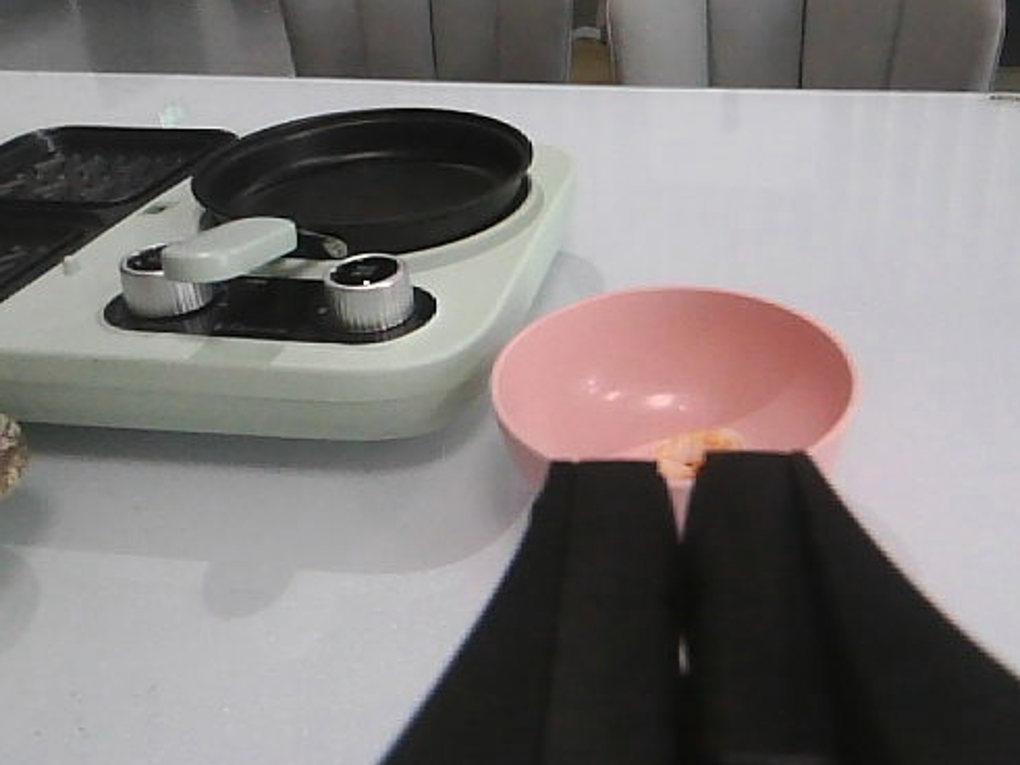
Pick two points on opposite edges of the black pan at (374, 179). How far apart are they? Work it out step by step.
Actual size ≈ 15.9 cm
Opposite edges: (192, 188), (526, 176)
Size in pixels = √((526 - 192)² + (188 - 176)²) = 334 px
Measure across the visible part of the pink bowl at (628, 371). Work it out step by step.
Actual size ≈ 13.0 cm
Opposite edges: (493, 391), (852, 370)
Size in pixels = √((852 - 493)² + (391 - 370)²) = 360 px
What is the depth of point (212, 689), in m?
0.320
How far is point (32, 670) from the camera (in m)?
0.326
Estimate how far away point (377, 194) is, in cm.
53.6
